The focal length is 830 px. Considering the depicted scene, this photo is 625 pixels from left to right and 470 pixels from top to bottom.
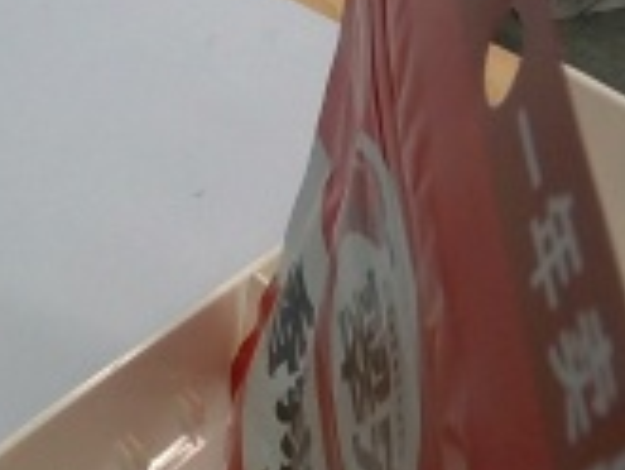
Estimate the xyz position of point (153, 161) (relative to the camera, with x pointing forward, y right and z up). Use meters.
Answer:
(0.363, -0.071, 0.032)

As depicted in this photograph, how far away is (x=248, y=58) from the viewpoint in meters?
0.408

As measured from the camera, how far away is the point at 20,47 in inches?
16.01

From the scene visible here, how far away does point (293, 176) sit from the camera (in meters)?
0.362

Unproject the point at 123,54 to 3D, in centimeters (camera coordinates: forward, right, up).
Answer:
(40.6, -9.3, 8.7)

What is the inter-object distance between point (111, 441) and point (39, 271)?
0.100m

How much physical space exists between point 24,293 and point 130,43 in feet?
0.502

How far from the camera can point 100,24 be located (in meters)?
0.420

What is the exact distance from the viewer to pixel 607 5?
4.974ft

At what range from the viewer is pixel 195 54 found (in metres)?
0.408

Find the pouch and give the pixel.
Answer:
(426, 426)

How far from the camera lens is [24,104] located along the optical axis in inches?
15.04

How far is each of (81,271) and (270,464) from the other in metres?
0.170

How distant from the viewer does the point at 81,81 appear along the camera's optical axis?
39.3cm

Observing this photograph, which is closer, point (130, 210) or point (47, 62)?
point (130, 210)

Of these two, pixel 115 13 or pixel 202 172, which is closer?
pixel 202 172

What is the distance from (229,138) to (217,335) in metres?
0.134
